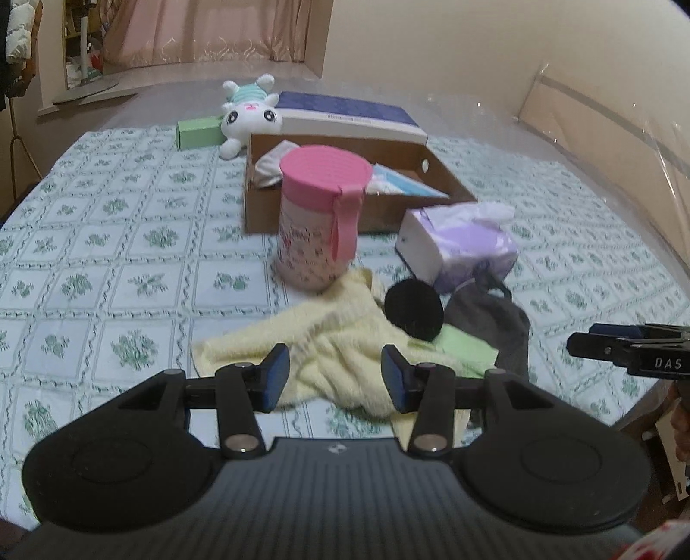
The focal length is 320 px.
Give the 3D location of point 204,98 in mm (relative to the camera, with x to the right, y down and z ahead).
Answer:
(-431, -572, 876)

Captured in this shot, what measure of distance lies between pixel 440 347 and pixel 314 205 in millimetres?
193

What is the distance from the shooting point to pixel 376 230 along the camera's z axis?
451 millimetres

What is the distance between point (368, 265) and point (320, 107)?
0.501m

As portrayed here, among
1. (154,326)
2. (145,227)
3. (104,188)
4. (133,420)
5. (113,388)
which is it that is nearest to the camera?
(133,420)

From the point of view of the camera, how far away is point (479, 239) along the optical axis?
0.366m

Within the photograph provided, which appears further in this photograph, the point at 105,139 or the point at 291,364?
the point at 105,139

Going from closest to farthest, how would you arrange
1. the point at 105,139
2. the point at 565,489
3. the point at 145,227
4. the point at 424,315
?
the point at 565,489, the point at 424,315, the point at 145,227, the point at 105,139

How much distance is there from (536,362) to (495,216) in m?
0.193

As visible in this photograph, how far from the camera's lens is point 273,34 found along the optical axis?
1.624m

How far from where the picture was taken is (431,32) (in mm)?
1192

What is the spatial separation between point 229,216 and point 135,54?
2.086m

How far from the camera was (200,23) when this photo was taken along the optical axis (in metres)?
1.451

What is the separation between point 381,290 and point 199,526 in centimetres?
31.6

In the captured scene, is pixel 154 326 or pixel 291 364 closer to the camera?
pixel 291 364

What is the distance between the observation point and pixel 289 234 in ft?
1.070

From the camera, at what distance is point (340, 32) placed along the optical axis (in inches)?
45.42

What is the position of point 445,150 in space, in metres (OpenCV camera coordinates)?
(0.288, -0.323, 0.774)

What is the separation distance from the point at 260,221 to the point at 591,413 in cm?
49.0

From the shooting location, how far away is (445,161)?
0.710m

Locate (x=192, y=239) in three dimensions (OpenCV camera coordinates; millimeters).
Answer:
(-186, -44, 388)

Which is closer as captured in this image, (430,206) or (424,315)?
(424,315)

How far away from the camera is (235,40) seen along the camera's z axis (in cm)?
161.7
